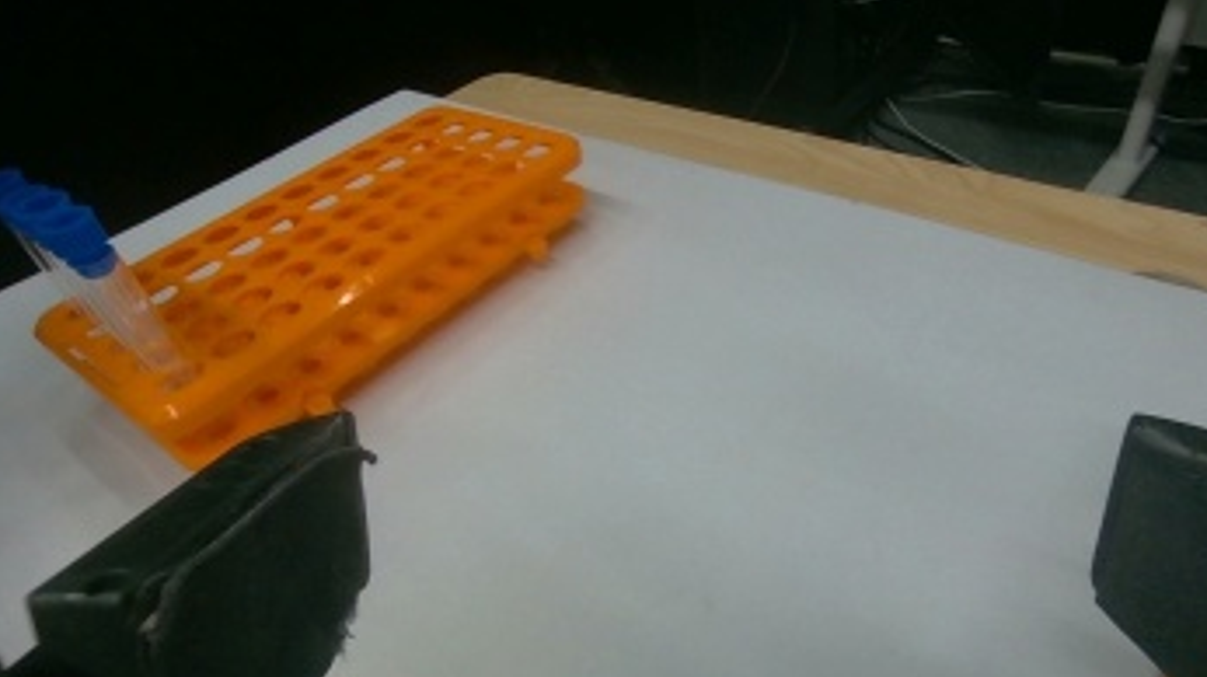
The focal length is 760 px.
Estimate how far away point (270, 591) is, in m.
0.068
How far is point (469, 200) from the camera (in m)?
0.363
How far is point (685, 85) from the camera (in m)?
1.550
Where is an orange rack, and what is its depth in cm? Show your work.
Position in the image: (301, 287)
Edge pixels: (113, 399), (578, 151)
Apparent size = sqrt((578 - 113)^2 + (399 - 151)^2) = 527 px
True size: about 23.6 cm
Depth = focal length * true size / apparent size = 760 * 23.6 / 527 = 34.0 cm
